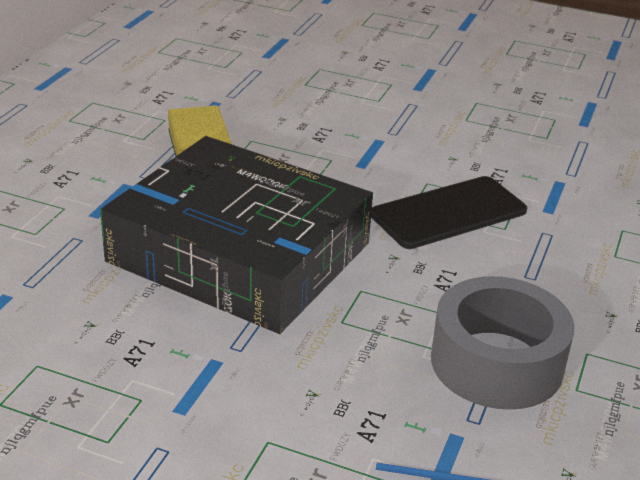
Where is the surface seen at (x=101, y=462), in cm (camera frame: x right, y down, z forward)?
(-15.6, 15.9, 73.9)

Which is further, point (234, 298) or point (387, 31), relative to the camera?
point (387, 31)

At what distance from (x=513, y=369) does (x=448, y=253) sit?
21.1 centimetres

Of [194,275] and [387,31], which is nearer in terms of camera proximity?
[194,275]

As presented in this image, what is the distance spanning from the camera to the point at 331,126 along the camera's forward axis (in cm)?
116.2

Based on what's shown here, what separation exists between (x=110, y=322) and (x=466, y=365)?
299 mm

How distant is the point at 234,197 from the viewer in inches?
36.41

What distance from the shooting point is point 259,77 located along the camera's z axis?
1256 millimetres

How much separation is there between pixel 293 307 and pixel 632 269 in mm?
328

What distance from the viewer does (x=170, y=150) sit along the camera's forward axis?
3.620 ft

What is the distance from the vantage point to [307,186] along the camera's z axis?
3.102 feet

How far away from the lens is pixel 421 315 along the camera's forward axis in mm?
892

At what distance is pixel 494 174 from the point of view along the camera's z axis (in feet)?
3.581

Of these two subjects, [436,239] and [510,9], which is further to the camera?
[510,9]

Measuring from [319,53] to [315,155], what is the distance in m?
0.258

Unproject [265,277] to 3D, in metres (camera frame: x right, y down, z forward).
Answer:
(-0.044, 0.030, 0.837)

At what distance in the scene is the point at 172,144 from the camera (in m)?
1.109
